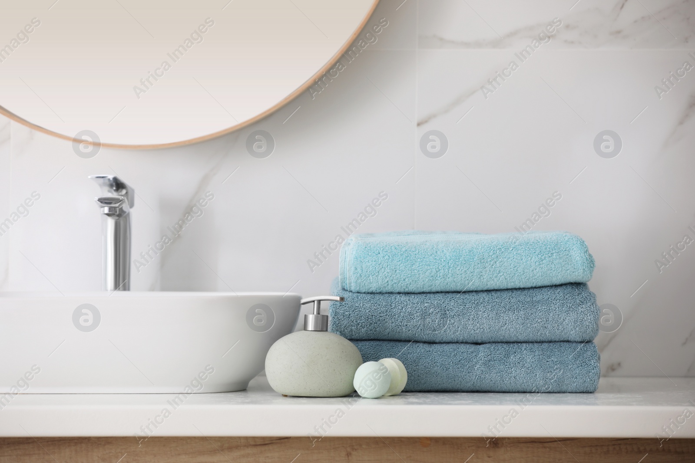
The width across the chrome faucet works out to 43 mm.
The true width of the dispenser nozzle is 48 mm.
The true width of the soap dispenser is 132 mm.
